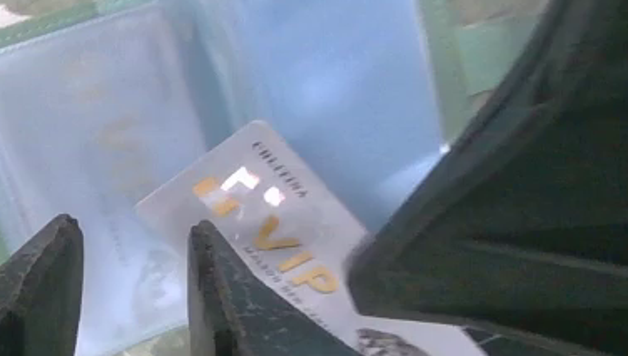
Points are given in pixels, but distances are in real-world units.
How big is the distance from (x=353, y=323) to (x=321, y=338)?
109mm

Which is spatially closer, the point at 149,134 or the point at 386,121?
the point at 149,134

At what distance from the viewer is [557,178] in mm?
145

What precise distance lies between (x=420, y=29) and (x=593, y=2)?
4.37 inches

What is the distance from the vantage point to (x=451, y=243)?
16.3cm

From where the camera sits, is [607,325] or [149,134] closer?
[607,325]

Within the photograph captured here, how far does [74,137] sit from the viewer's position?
190 millimetres

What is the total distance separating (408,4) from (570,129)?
9.5cm

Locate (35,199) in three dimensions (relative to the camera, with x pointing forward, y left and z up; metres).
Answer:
(0.190, 0.077, -0.006)

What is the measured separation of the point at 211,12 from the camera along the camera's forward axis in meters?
0.200

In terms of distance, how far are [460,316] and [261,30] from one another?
9.3 cm

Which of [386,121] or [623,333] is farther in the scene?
[386,121]

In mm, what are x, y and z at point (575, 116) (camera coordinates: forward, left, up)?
(134, -43, 11)

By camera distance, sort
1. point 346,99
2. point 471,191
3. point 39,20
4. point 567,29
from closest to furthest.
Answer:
1. point 567,29
2. point 471,191
3. point 39,20
4. point 346,99

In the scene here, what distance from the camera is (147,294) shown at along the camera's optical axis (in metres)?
0.207

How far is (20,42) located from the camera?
0.192 m

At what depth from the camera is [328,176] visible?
22.3 centimetres

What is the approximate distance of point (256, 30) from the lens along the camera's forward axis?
0.675ft

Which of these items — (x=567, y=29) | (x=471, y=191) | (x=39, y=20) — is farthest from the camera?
(x=39, y=20)

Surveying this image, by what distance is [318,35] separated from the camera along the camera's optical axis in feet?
0.695

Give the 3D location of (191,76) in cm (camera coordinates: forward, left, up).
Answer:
(20.1, 3.5, 2.9)

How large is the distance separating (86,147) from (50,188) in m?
0.015

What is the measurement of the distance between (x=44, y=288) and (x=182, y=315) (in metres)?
0.117
